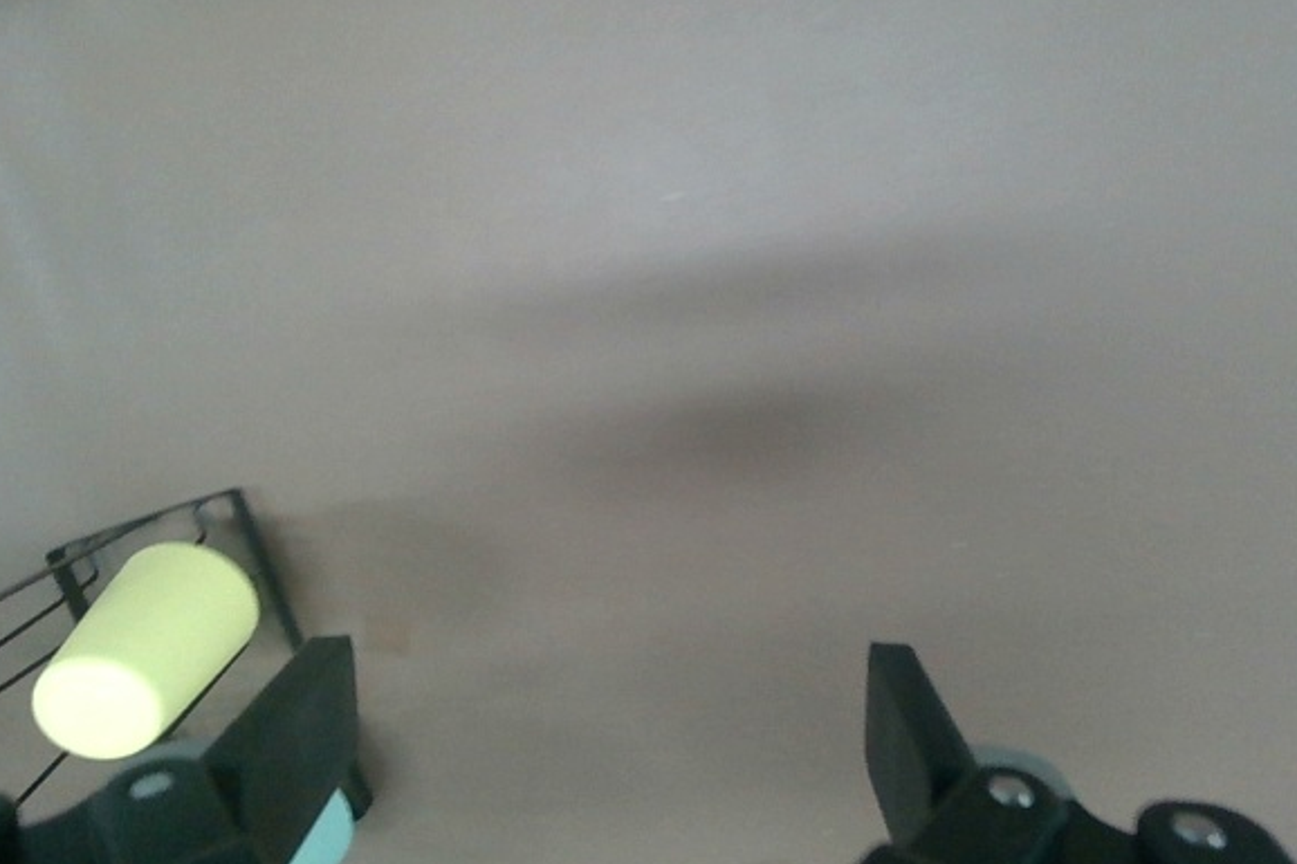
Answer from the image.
Q: Jaw opening for the yellow cup at (173, 616) (centimeters)? Format: JSON
A: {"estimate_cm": 6.7}
Q: If I'm looking through this camera, how far away is the yellow cup at (173, 616) (centimeters)? Format: JSON
A: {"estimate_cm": 42.6}
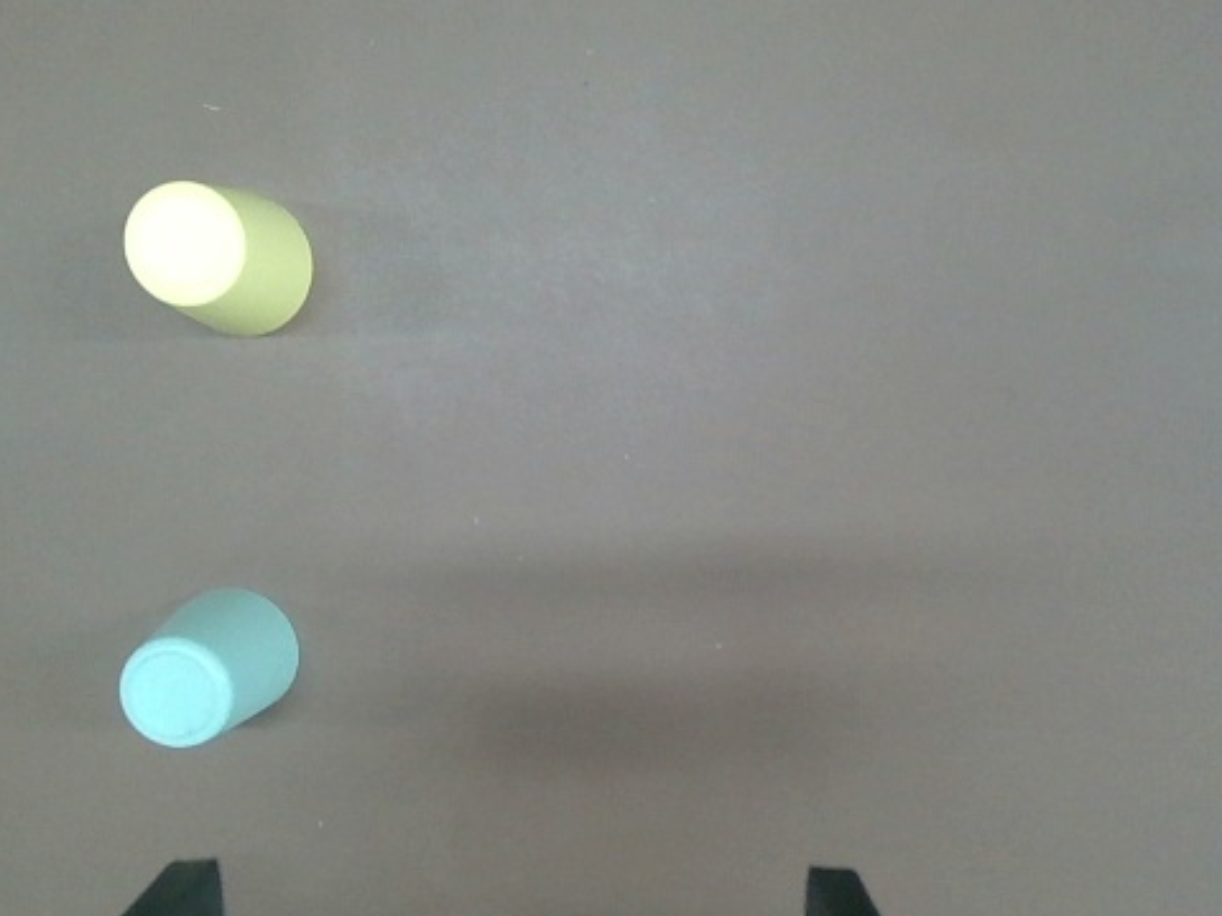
Q: If I'm looking through this camera, how far away is the yellow cup at (213, 251) (centimeters)? Format: JSON
A: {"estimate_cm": 45.2}
